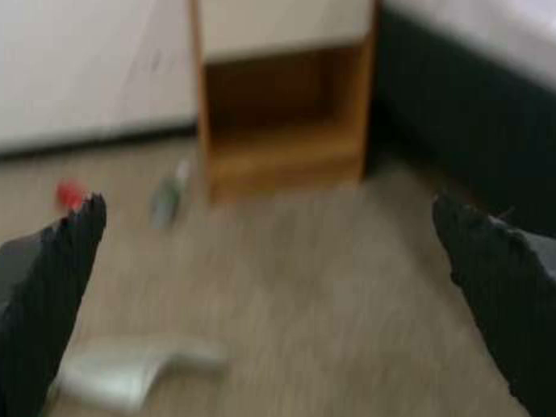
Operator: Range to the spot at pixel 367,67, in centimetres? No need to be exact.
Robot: Approx. 94 cm
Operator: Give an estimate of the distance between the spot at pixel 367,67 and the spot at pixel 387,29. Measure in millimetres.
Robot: Approx. 89 mm
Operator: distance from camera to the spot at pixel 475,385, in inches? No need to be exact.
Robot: Approx. 26 in
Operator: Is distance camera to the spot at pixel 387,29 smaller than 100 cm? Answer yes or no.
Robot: Yes
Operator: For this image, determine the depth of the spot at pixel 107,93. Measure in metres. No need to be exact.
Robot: Approx. 1.10 m
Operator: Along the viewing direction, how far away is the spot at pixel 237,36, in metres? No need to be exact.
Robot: Approx. 0.82 m
